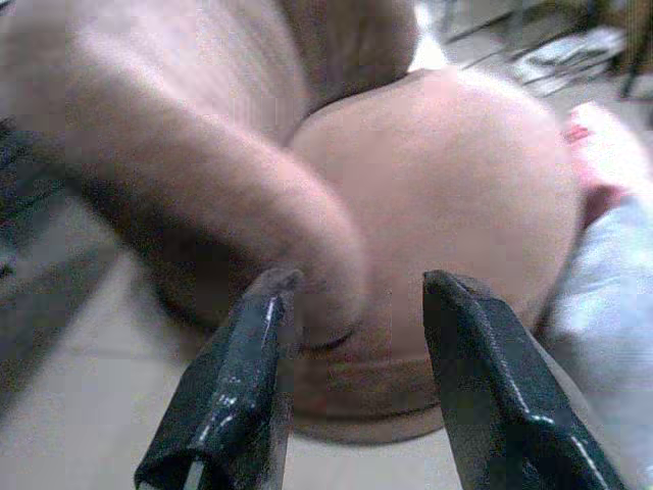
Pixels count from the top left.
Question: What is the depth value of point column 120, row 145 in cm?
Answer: 37.8 centimetres

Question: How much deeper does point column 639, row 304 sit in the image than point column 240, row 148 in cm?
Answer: 10.5 centimetres

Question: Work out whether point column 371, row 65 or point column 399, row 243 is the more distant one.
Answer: point column 371, row 65

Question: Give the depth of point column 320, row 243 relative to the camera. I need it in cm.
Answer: 38.7 centimetres

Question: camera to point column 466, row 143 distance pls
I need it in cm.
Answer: 62.0 centimetres

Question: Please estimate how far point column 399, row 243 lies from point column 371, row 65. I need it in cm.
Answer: 53.1 centimetres

